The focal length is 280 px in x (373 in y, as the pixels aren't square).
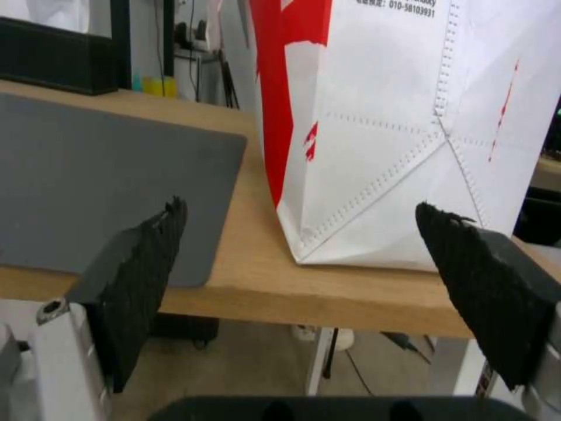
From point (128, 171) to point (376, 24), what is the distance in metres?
0.29

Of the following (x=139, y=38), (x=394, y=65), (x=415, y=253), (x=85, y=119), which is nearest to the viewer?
(x=394, y=65)

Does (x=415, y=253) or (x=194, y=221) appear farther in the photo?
(x=194, y=221)

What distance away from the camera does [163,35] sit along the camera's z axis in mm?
1208

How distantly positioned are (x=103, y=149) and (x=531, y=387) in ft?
1.43

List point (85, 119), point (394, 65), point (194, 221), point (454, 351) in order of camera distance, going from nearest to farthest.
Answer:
point (394, 65)
point (194, 221)
point (454, 351)
point (85, 119)

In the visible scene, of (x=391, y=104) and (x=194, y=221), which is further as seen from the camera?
(x=194, y=221)

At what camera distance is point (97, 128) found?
44.7 cm

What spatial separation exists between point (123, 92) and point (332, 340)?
3.205 feet

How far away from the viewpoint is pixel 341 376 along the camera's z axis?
1171 mm

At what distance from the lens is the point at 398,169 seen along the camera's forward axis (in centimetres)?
21.6

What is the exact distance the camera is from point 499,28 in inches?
7.79

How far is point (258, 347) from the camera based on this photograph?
121.6cm

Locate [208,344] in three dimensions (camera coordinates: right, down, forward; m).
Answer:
(-0.302, 0.418, 1.174)

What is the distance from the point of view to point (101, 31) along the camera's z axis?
756 millimetres

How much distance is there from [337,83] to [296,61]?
36 millimetres

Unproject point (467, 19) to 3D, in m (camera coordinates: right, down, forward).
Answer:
(0.129, -0.100, 0.195)

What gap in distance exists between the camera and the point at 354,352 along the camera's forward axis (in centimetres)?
128.3

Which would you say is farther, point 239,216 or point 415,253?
point 239,216

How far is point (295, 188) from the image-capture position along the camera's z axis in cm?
23.0

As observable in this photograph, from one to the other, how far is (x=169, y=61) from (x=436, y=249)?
1422 mm

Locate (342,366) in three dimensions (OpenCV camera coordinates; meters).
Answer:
(0.261, 0.502, 1.214)

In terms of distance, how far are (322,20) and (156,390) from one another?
1082 mm
